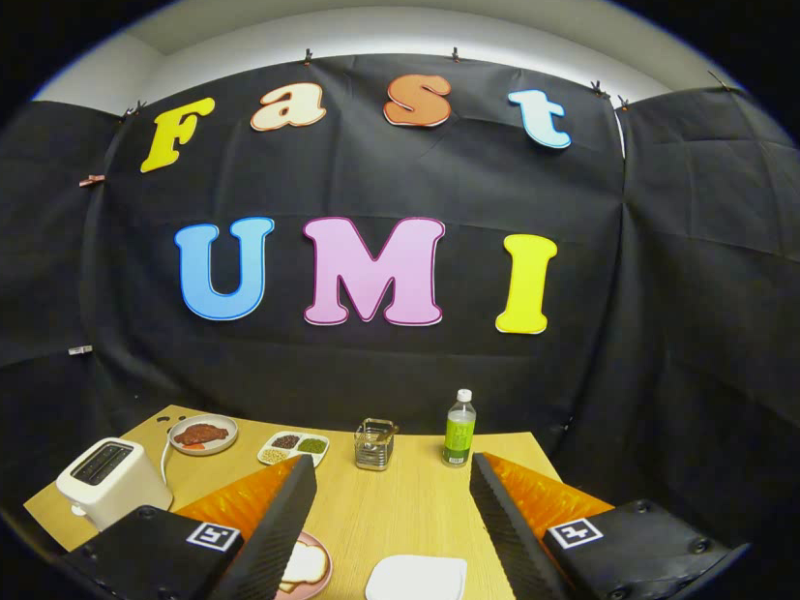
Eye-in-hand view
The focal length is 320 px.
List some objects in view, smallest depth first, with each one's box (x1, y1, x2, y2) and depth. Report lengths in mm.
1. green plastic bottle: [442, 389, 476, 466]; 629 mm
2. clear glass container: [354, 418, 399, 470]; 670 mm
3. colorful letter cutout: [508, 90, 571, 149]; 732 mm
4. colorful letter cutout: [174, 217, 274, 320]; 779 mm
5. colorful letter cutout: [304, 218, 445, 326]; 800 mm
6. colorful letter cutout: [495, 234, 557, 334]; 814 mm

